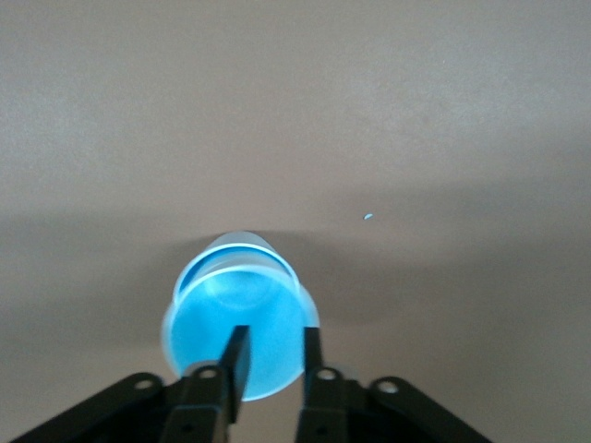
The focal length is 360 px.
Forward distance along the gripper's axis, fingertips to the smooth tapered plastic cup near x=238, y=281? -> 10.8 cm
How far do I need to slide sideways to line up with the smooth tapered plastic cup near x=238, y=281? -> 3.5 cm to the left
